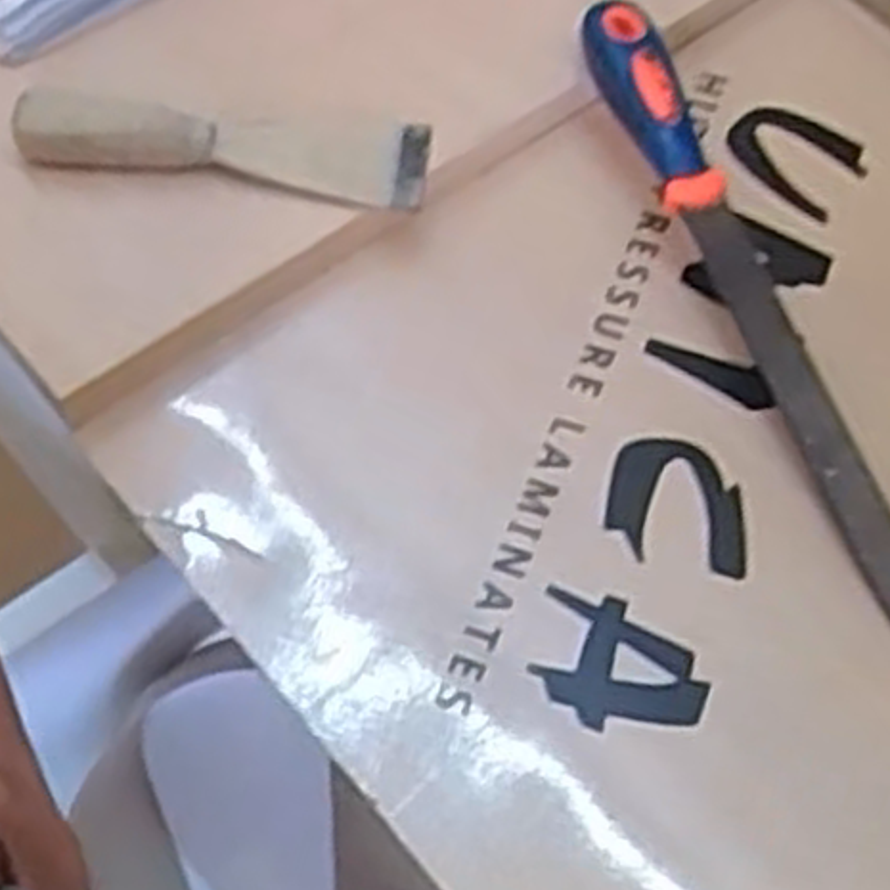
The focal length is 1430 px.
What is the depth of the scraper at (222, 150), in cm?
59.0
